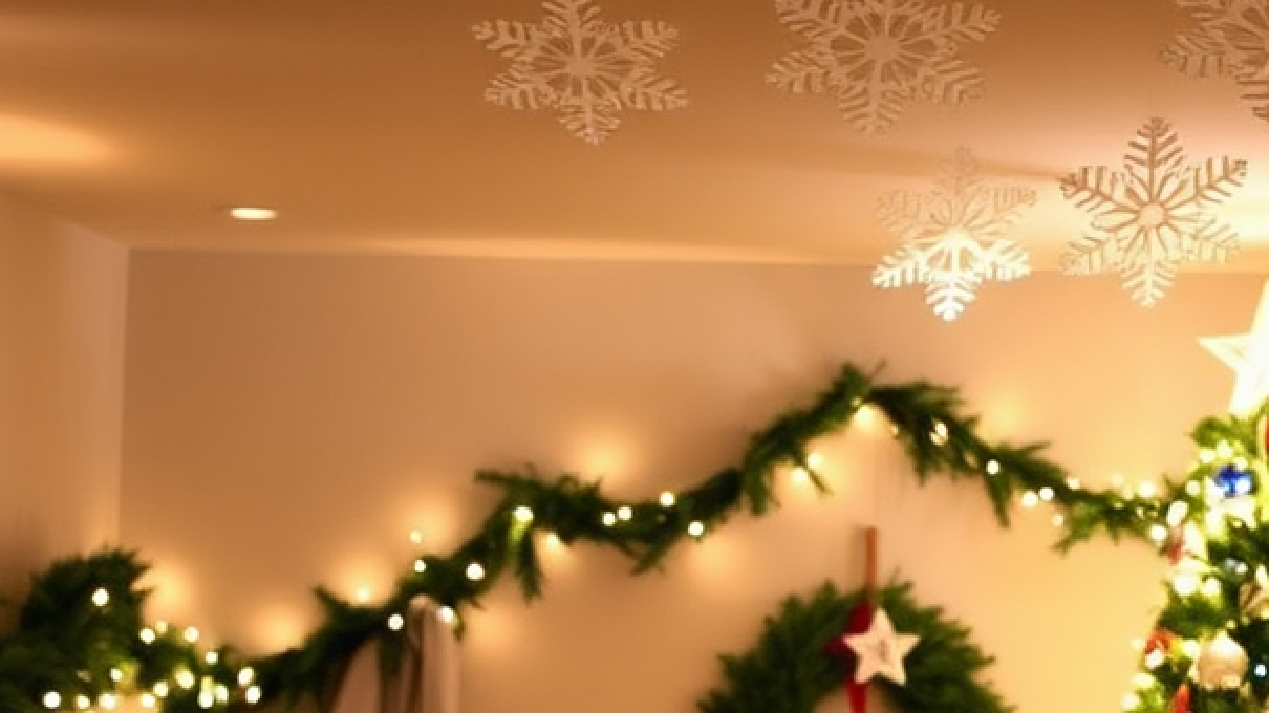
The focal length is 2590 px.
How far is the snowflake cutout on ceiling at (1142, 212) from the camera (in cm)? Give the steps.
Edges: (1153, 117), (1153, 306)
Actual size ~ 16.6 cm
Size in the image = 306 - 117 = 189 px
Distance from the camera = focal length * actual size / size in the image = 2590 * 16.6 / 189 = 227.5 cm
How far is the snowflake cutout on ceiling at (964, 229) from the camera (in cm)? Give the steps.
Edges: (958, 160), (957, 320)
Actual size ~ 15.7 cm
Size in the image = sqrt((958 - 957)**2 + (320 - 160)**2) = 160 px
Distance from the camera = focal length * actual size / size in the image = 2590 * 15.7 / 160 = 254.1 cm
